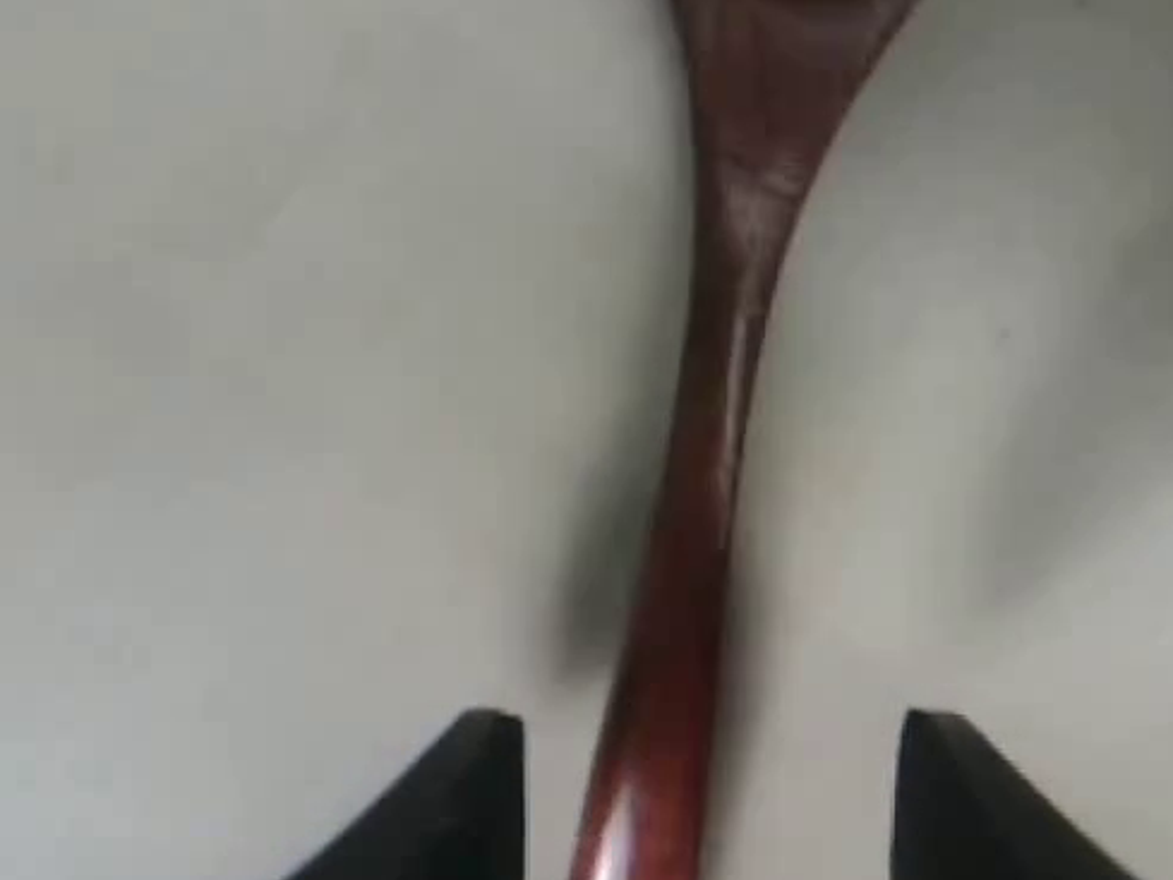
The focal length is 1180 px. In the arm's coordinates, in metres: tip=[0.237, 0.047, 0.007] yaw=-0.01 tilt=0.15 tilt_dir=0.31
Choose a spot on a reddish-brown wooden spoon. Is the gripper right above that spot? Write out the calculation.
Reddish-brown wooden spoon: at (783, 32)
Going straight down, the gripper lands at: (700, 729)
Gap right in the picture: about 0.007 m
Gap up in the picture: about 0.074 m
Picture right, in the arm's axes = (cos(yaw), sin(yaw)) = (cos(-0.01), sin(-0.01)) = (1.000, -0.010)
Picture up, in the arm's axes = (-sin(yaw), cos(yaw)) = (0.010, 1.000)
Move = gap right * picture right + gap up * picture up = 0.007 * (1.000, -0.010) + 0.074 * (0.010, 1.000) = (0.008, 0.074) m
Target = tip + move = (0.237, 0.047) + (0.008, 0.074) = (0.245, 0.121) m
Length of the move = sqrt(0.008^2 + 0.074^2) = 0.074 m
Lined up (within 0.02 m)? 0.074 >= 0.02, so no
